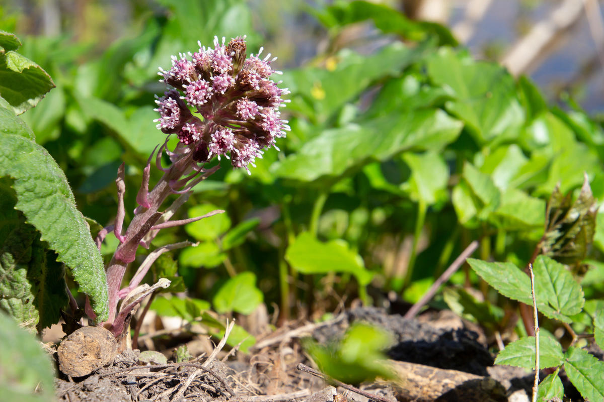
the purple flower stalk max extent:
14.5 centimetres.
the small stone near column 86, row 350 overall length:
2.9 centimetres.
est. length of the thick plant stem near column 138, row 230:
8.9 centimetres.
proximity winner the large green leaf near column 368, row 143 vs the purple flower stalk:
The purple flower stalk.
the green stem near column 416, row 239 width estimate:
0.4 centimetres.
